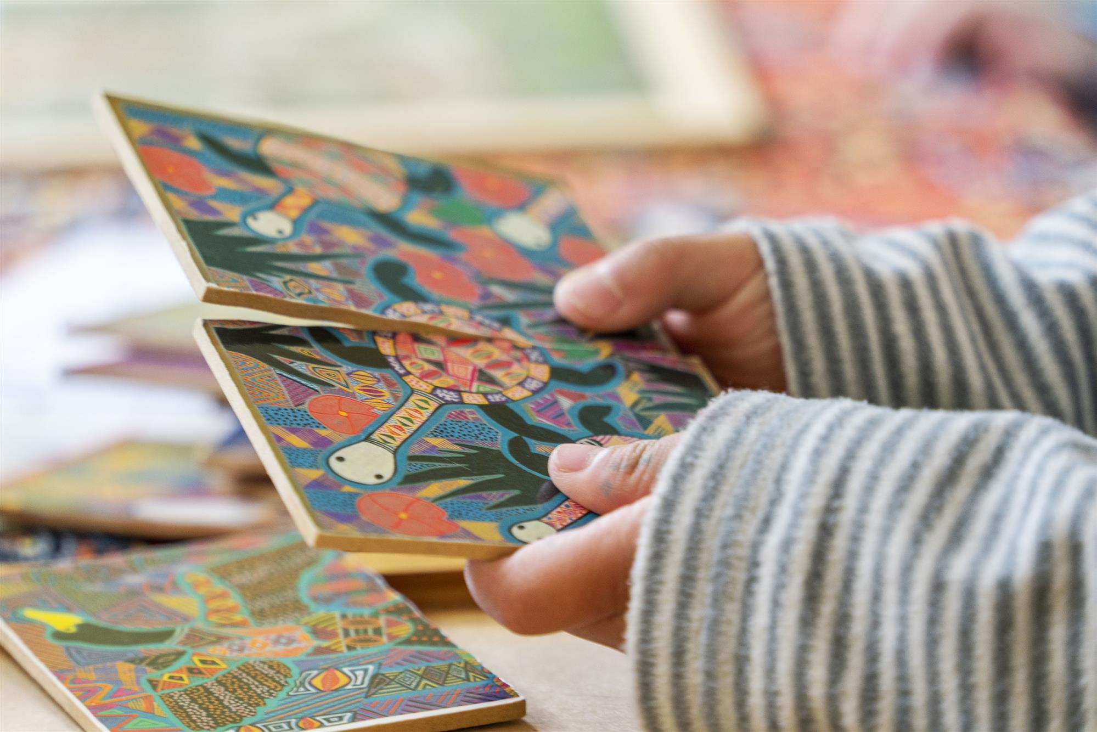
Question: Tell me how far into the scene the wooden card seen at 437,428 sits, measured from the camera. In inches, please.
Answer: Roughly 13.8 inches.

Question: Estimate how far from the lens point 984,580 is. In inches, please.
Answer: Roughly 12.0 inches.

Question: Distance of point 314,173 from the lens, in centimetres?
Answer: Roughly 43.6 centimetres.

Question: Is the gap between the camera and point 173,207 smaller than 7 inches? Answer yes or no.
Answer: No.

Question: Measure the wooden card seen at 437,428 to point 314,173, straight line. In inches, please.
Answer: Roughly 4.5 inches.

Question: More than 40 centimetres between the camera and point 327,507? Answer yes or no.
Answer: No.

